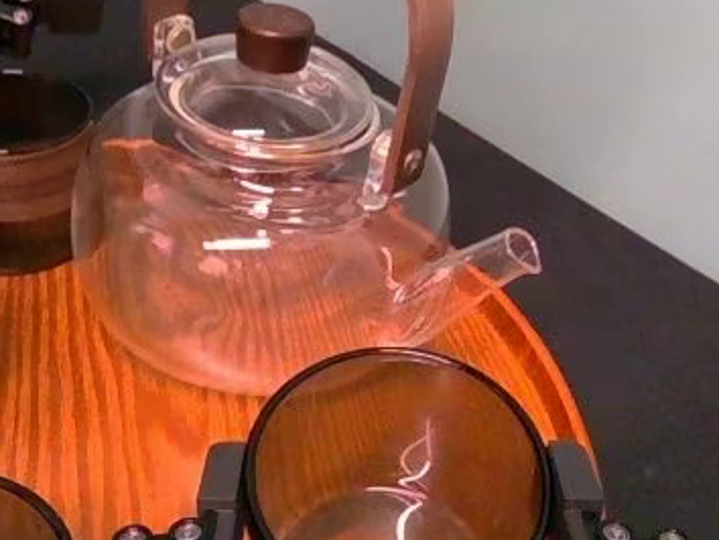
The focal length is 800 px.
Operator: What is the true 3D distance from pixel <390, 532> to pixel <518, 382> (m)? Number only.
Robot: 0.126
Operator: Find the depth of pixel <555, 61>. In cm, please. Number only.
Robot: 43.5
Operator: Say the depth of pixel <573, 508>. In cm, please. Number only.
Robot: 16.8
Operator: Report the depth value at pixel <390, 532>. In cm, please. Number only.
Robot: 20.3
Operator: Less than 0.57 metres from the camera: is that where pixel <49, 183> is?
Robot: Yep
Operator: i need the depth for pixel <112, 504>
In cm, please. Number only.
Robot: 25.1
